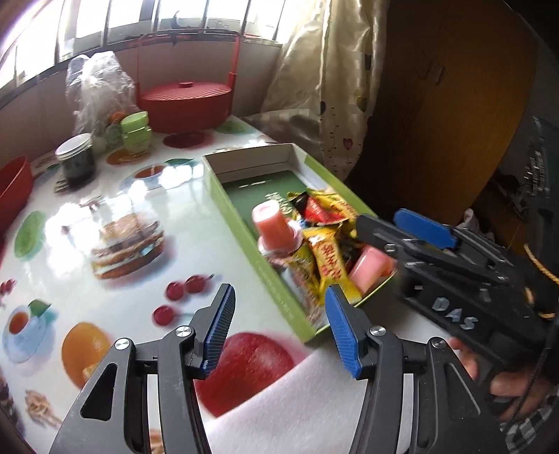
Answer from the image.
The distance between the lens and the spot at pixel 249,58 is 550 mm.
The distance between the lens and the spot at pixel 375,164 is 852 mm.
The distance between the lens and the spot at pixel 261,297 is 187 mm.
